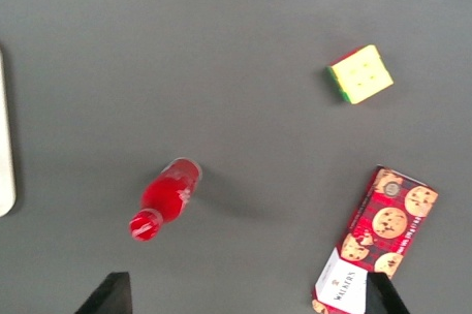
Q: How far forward, along the gripper's axis, is the bottle at (164, 199) from the tips of the jaws?
A: 301 millimetres
B: 149 millimetres
A: A
Q: In the left-right direction, how far is the bottle at (164, 199) from the fingers?
A: left: 113 millimetres
B: right: 113 millimetres
A: A
